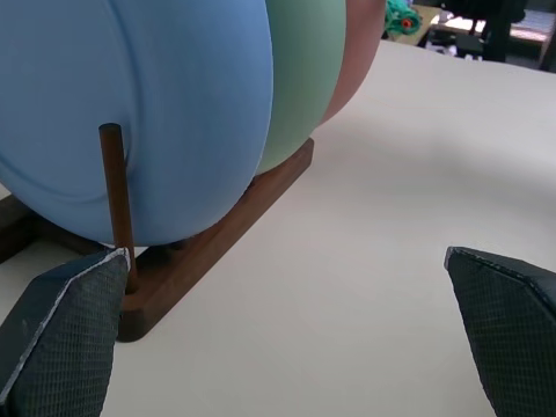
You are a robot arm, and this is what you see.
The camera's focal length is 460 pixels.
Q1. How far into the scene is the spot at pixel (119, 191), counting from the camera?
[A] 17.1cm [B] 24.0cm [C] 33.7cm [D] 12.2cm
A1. A

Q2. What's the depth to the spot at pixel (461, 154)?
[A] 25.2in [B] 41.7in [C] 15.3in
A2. C

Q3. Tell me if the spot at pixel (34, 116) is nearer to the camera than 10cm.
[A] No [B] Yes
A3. A

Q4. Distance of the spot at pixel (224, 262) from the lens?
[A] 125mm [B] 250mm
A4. B

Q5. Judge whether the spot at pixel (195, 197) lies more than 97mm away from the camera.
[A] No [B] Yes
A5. B

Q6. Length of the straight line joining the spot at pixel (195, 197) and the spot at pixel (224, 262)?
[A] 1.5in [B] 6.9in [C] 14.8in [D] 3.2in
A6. D

